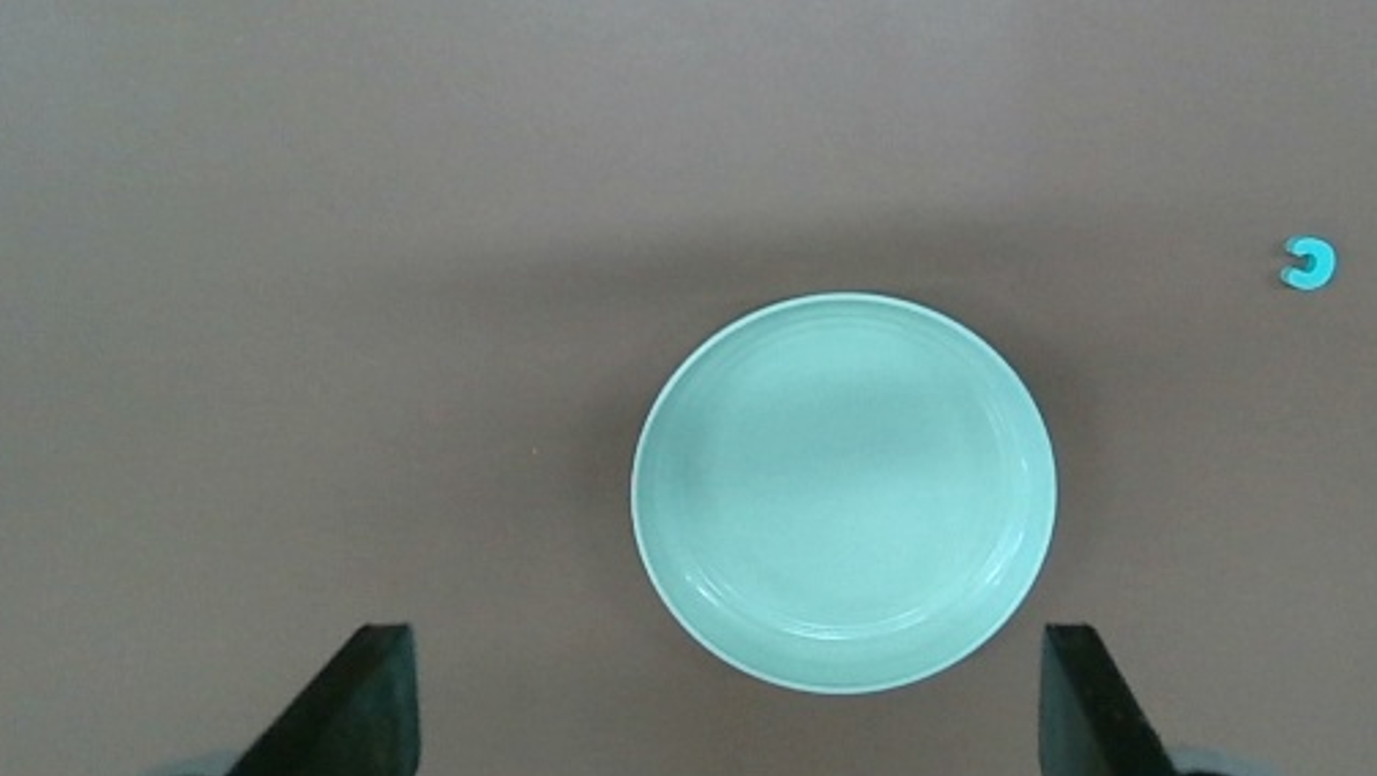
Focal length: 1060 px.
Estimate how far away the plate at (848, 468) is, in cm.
50.4
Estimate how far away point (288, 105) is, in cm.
48.1
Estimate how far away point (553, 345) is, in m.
0.502
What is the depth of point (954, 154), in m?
0.490
